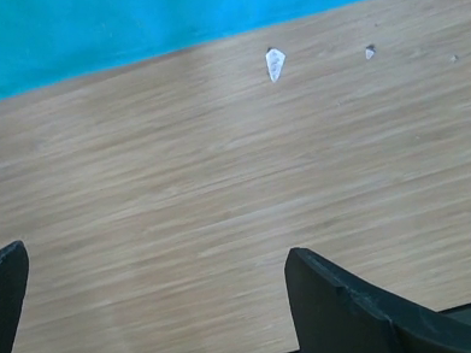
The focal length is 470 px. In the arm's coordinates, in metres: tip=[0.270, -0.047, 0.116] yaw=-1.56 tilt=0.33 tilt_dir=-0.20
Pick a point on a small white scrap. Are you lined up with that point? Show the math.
Small white scrap: at (276, 63)
Spot straight below the gripper: (146, 120)
Gap right in the picture ≈ 0.063 m
Gap up in the picture ≈ 0.028 m
Picture right, in the arm's axes = (cos(yaw), sin(yaw)) = (cos(-1.56), sin(-1.56)) = (0.011, -1.000)
Picture up, in the arm's axes = (-sin(yaw), cos(yaw)) = (1.000, 0.011)
Move = gap right × picture right + gap up × picture up = 0.063 × (0.011, -1.000) + 0.028 × (1.000, 0.011) = (0.029, -0.063) m
Goal = tip + move = (0.270, -0.047) + (0.029, -0.063) = (0.299, -0.110) m
Length of the move = √(0.029² + (-0.063)²) = 0.069 m
Lined up (within 0.02 m)? 0.069 ≥ 0.02, so no
